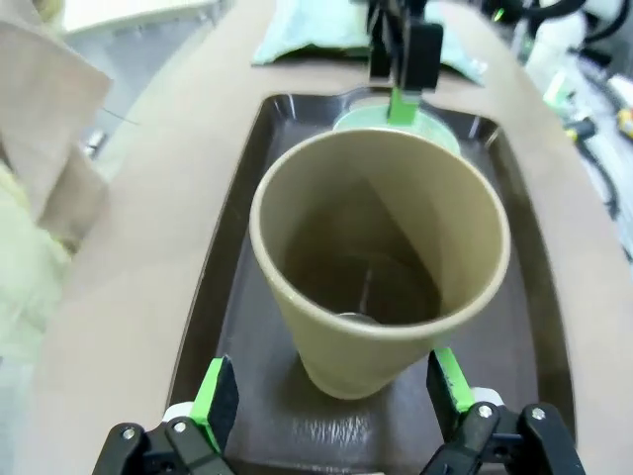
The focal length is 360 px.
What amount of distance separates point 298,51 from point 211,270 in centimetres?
41.6

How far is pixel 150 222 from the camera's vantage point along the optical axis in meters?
0.322

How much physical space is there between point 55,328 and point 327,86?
0.431m

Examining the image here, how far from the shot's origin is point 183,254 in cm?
30.1

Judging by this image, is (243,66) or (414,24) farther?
(243,66)

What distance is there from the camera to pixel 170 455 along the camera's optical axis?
8.3 centimetres

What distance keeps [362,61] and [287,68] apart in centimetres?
11.8

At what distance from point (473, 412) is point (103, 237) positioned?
0.343 metres

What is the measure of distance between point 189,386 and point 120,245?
16.1cm

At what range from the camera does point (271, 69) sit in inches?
19.21

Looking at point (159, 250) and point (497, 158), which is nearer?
point (159, 250)

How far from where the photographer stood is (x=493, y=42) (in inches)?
23.99

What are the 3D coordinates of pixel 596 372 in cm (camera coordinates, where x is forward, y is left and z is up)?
(23.4, -24.9, -11.4)

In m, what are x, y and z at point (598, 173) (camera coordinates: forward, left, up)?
(0.598, -0.614, 0.152)

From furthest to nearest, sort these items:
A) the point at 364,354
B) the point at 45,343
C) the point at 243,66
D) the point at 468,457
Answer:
1. the point at 243,66
2. the point at 45,343
3. the point at 364,354
4. the point at 468,457

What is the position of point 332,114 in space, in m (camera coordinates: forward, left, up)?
(0.404, -0.020, 0.152)

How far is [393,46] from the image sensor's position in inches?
10.06

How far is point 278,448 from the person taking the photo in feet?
0.692

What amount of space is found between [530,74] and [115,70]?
9.340 feet

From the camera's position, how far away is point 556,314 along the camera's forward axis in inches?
9.48

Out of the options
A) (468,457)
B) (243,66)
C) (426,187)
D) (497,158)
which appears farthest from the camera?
(243,66)

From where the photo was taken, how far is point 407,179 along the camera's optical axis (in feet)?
0.483

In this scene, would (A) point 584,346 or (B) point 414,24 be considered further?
(A) point 584,346
